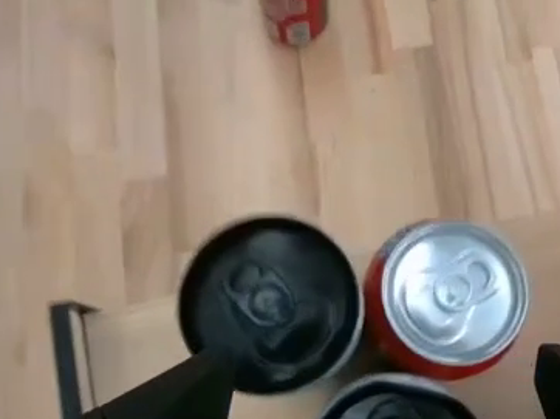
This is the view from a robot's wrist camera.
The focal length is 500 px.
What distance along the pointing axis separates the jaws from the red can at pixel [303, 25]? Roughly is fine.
Something like 43cm.
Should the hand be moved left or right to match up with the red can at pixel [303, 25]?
left
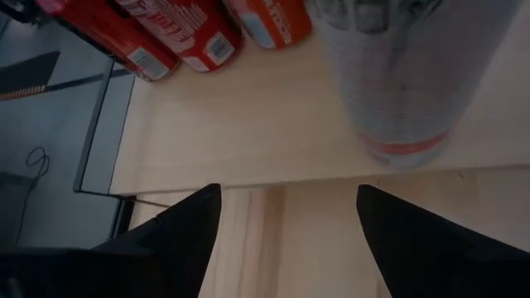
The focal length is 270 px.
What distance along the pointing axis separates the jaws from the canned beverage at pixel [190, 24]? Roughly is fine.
Something like 13cm.
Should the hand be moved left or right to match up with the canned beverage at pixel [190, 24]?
left
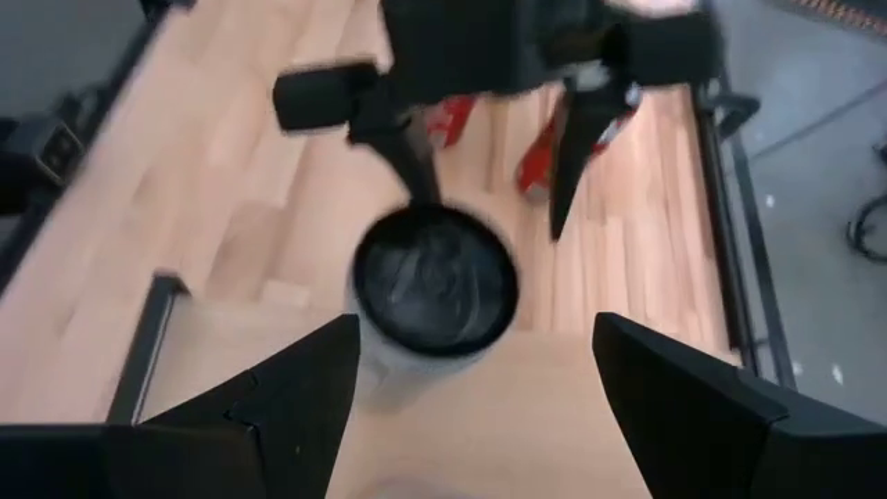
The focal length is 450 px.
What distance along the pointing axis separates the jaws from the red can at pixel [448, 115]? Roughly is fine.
Something like 40cm.
